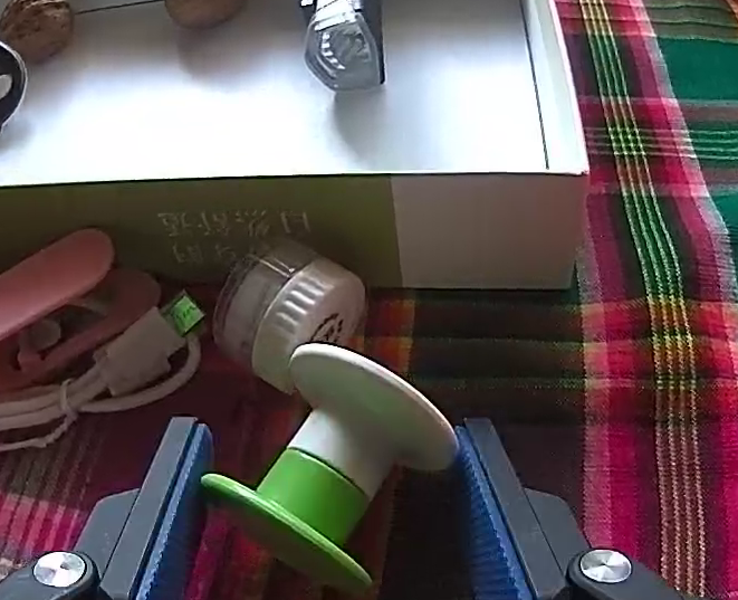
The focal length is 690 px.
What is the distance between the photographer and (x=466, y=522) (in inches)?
4.33

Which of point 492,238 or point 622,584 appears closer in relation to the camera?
point 622,584

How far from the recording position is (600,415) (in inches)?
5.15

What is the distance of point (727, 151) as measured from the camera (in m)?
0.17

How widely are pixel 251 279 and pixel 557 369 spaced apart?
64 mm

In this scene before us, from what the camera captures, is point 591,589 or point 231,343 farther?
point 231,343

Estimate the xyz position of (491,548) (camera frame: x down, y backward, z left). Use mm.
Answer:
(35, -92, -18)

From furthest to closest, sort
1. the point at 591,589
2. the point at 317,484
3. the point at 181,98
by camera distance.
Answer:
1. the point at 181,98
2. the point at 317,484
3. the point at 591,589

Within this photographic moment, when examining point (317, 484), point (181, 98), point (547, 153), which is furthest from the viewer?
point (181, 98)

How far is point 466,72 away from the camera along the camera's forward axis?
0.649ft

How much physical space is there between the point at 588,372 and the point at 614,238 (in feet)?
0.13

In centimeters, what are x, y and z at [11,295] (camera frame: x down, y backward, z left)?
(0.0, -13.6, 7.8)

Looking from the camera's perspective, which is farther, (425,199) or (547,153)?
(547,153)

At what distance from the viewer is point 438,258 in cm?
14.1

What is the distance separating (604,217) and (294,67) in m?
0.11

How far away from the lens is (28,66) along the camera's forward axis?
9.28 inches

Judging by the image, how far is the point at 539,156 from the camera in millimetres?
173

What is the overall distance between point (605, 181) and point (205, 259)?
0.10 m

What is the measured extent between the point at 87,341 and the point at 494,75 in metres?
0.14

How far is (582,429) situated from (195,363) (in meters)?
0.08

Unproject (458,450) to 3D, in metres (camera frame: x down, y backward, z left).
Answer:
(0.025, -0.113, -0.015)

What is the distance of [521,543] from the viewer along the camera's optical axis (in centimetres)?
8.6

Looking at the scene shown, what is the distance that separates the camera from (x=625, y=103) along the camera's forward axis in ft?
0.61
